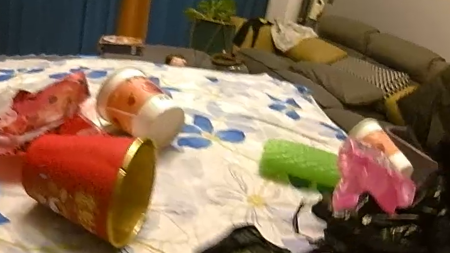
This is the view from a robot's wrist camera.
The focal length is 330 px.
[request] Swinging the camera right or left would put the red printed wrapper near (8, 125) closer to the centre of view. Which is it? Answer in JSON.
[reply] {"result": "left"}
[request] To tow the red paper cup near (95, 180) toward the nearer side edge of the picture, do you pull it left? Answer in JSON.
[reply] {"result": "yes"}
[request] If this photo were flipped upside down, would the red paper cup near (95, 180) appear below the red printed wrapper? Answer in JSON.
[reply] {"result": "no"}
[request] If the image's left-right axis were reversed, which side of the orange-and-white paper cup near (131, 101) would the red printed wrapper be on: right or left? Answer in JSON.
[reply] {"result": "right"}
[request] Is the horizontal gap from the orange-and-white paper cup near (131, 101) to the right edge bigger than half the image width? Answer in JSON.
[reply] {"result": "yes"}
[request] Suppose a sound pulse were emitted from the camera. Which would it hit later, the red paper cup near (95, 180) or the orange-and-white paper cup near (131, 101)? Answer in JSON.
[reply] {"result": "the orange-and-white paper cup"}
